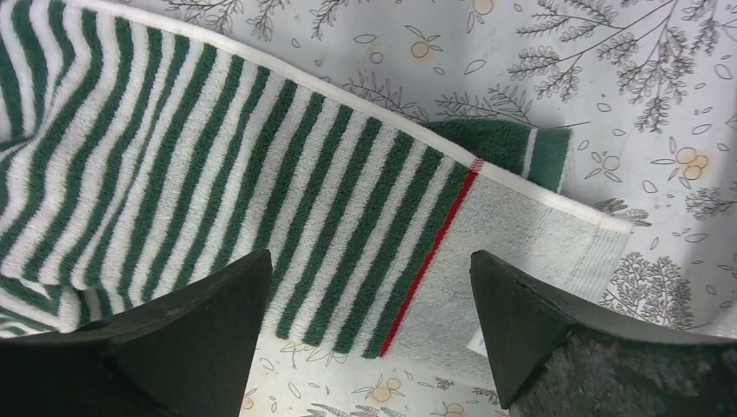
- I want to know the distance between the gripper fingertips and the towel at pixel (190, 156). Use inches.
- 4.7 inches away.
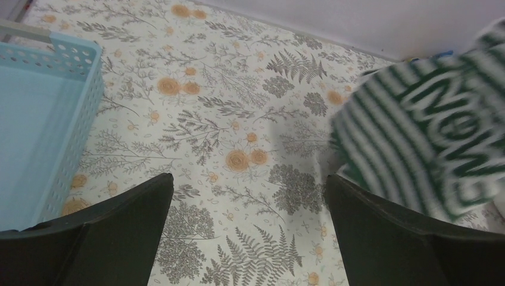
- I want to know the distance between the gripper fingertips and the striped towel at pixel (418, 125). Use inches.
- 8.9 inches away.
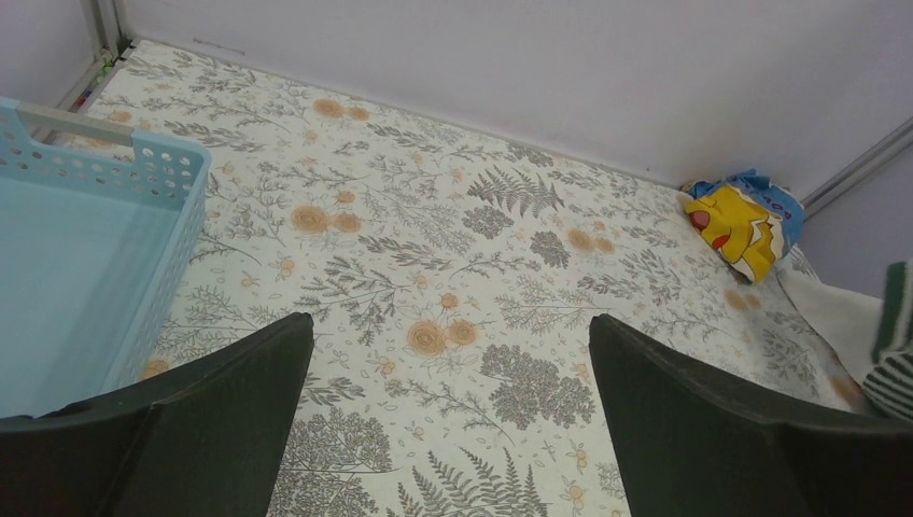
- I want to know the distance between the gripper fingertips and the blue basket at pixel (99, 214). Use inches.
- 16.8 inches away.
